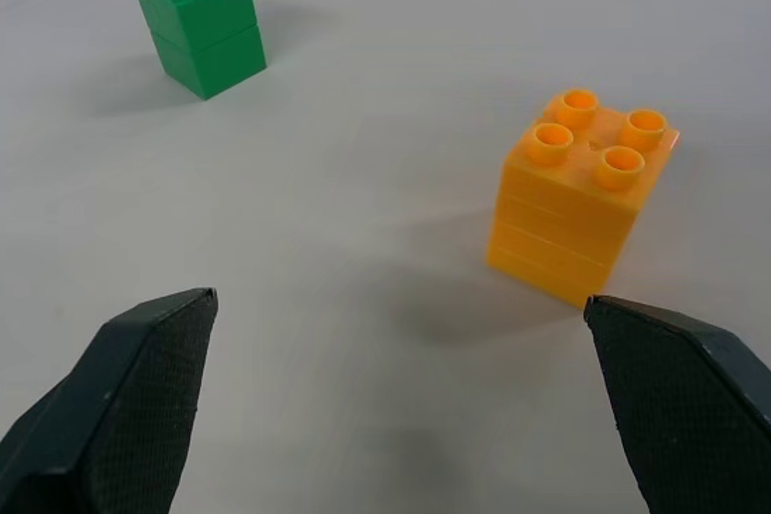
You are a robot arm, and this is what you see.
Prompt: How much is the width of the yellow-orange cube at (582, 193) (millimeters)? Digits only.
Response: 34

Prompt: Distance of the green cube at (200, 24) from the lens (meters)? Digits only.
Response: 0.213

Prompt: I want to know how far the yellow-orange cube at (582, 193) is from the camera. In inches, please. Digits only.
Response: 5.3

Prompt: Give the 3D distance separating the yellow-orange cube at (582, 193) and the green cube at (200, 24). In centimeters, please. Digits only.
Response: 16.1

